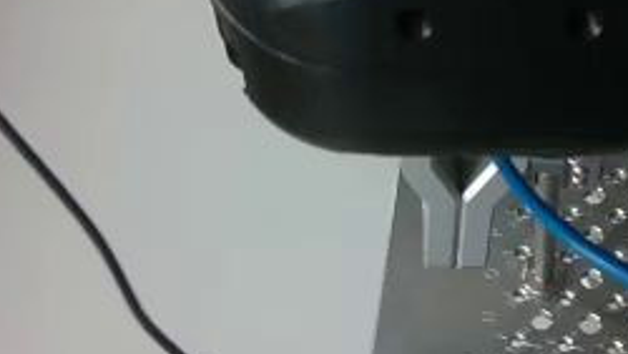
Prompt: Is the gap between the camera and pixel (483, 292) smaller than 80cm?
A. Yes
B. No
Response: A

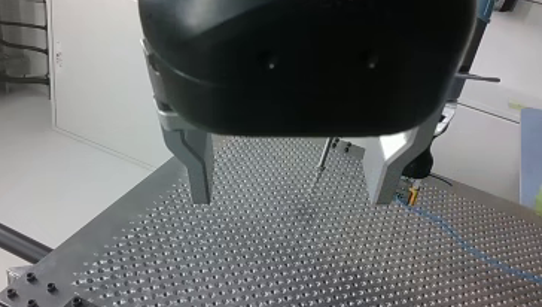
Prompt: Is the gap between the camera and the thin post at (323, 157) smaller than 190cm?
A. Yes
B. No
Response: A

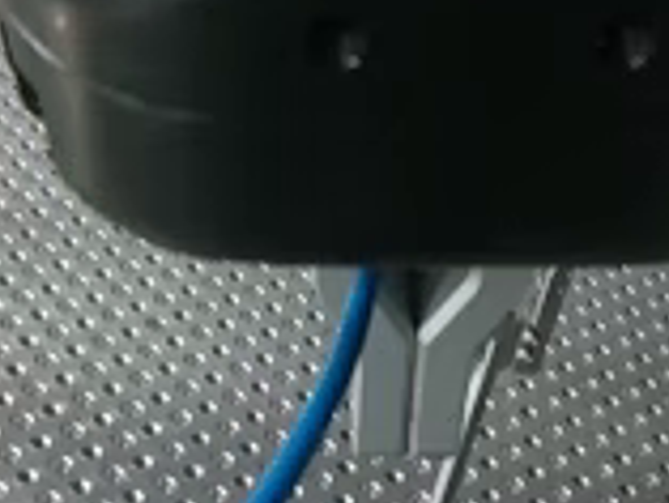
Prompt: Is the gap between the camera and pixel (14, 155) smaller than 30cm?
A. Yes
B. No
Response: B

